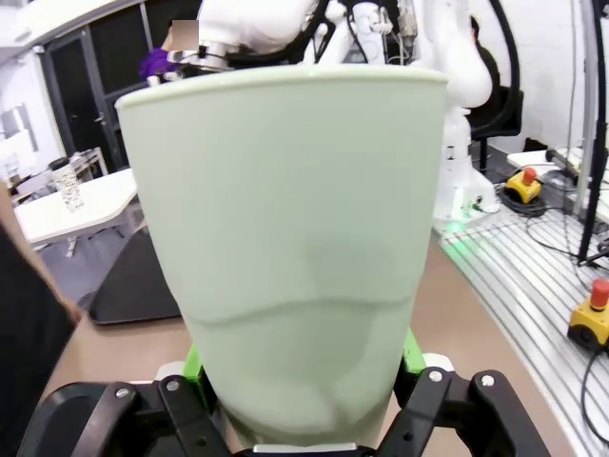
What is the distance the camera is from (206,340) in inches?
3.37

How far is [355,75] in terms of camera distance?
0.055 meters

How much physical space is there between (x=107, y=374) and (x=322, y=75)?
45.2 centimetres

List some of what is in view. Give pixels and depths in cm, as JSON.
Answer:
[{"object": "tumbler", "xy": [295, 237], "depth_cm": 6.8}]

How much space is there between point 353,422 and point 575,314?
536 mm

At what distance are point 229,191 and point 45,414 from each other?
1.480 feet

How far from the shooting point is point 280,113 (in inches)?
2.24

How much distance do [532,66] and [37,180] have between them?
15.268 ft

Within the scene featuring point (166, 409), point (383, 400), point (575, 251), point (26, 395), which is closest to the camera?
point (166, 409)

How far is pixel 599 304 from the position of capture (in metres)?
0.390

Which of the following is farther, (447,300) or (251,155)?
(447,300)

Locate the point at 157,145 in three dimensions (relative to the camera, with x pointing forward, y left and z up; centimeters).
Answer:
(6.1, 2.8, 1.7)

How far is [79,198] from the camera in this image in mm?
1023

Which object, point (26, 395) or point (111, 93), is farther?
point (111, 93)

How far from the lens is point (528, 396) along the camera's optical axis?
10.03 inches

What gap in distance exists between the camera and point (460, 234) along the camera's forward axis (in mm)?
759

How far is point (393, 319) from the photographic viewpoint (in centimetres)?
8.5

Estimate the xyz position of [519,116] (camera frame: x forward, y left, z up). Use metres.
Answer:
(2.108, -1.596, 0.872)
